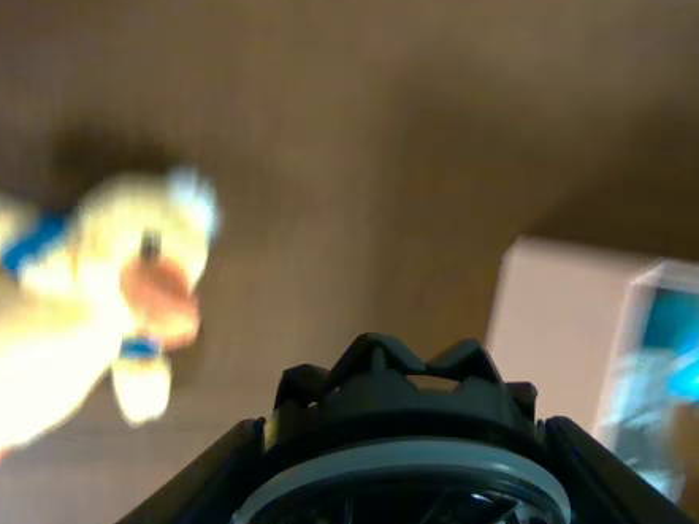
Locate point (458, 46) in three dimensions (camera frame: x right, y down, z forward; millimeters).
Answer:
(55, -108, 253)

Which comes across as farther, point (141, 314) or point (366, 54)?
point (366, 54)

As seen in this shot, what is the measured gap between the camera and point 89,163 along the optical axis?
243 mm

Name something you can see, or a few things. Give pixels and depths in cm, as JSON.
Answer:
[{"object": "duck", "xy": [59, 320], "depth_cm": 19.6}, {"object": "container", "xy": [566, 320], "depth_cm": 20.1}]

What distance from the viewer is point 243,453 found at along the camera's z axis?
82 mm

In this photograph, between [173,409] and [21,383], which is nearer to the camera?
[21,383]

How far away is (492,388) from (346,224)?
0.594 ft

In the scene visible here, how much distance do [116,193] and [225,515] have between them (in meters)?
0.165

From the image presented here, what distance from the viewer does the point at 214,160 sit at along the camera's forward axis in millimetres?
248

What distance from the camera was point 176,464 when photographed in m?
0.259

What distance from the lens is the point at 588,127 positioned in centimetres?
26.3

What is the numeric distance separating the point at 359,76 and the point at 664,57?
0.170 m

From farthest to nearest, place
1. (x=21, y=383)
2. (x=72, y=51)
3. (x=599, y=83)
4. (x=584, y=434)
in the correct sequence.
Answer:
(x=599, y=83), (x=72, y=51), (x=21, y=383), (x=584, y=434)

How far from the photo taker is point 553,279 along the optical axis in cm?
21.7

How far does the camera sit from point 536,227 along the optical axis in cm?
26.5

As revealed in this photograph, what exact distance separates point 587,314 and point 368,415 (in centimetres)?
14.4

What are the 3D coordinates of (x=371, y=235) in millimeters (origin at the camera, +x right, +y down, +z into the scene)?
(12, -13, 258)

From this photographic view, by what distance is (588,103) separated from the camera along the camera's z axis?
26.2 centimetres
